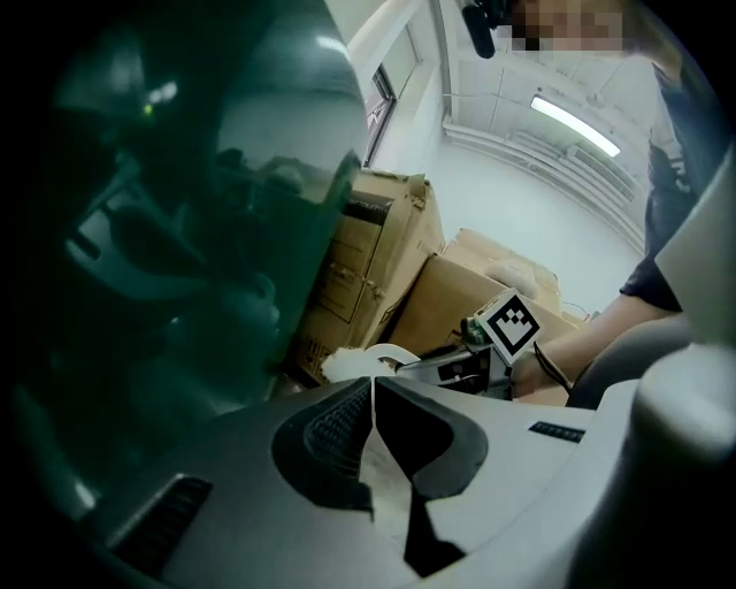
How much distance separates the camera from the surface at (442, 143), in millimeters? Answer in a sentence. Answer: From the viewpoint of this photo, the surface at (442, 143) is 2114 millimeters away.
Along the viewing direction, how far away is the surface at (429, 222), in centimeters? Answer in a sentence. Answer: From where the picture was taken, the surface at (429, 222) is about 28.0 centimeters away.
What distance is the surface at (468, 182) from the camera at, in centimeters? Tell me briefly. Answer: The surface at (468, 182) is at a depth of 215.3 centimeters.
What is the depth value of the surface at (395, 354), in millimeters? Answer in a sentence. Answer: From the lens, the surface at (395, 354) is about 250 millimeters away.
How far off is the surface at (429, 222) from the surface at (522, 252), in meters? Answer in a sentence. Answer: The actual distance between the surface at (522, 252) and the surface at (429, 222) is close to 2.913 meters.
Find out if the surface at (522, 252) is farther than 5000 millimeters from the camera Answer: No.
